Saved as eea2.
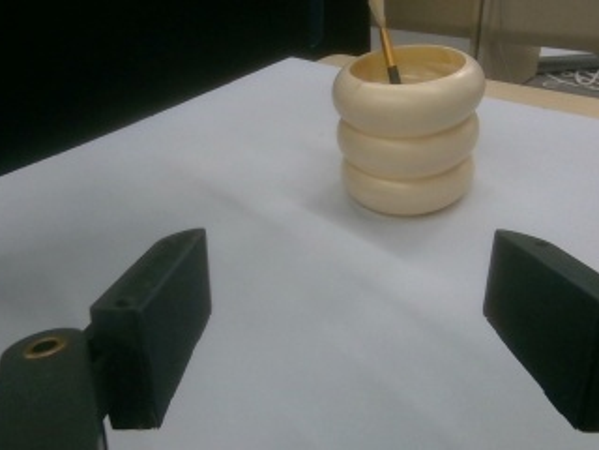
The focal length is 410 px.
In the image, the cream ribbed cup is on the right.
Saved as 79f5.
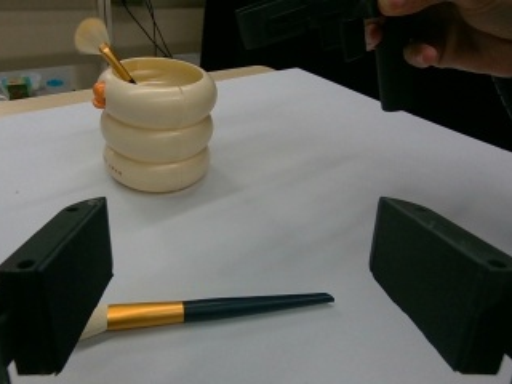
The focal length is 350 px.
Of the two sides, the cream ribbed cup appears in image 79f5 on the left.
